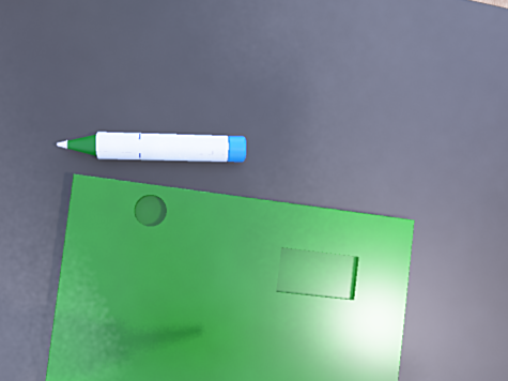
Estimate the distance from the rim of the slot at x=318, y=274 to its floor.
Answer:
4 mm
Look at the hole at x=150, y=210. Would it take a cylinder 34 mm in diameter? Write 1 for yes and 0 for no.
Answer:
0
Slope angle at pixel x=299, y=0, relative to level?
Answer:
0 deg
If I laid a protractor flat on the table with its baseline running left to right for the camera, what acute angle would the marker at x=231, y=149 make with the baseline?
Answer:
0 deg
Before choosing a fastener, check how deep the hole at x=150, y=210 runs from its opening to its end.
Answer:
6 mm
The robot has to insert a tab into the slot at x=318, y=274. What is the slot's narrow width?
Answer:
26 mm
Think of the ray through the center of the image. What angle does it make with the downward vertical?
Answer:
12 deg
